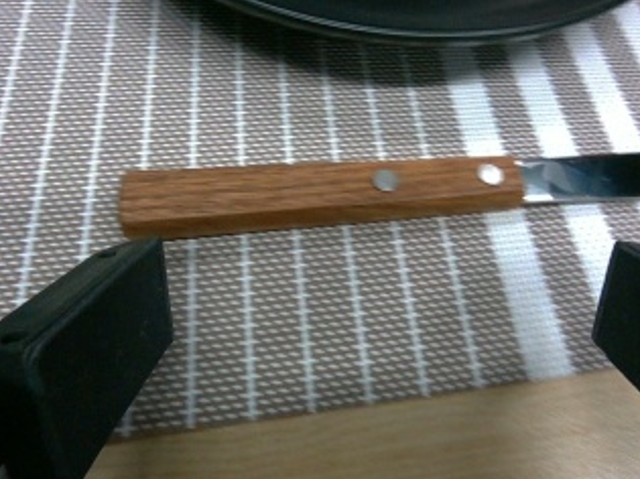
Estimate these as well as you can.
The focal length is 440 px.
The physical width of the wooden handle comes out to 1.5 cm.
In the real scene, the striped placemat near [74, 90] and the wooden handle near [189, 203] are separated by 5.9 cm, point to point.
The wooden handle lies at roughly 10.1 cm from the camera.
From one end to the other, the wooden handle is roughly 9.7 cm.
The camera is separated from the black plate by 11.8 cm.
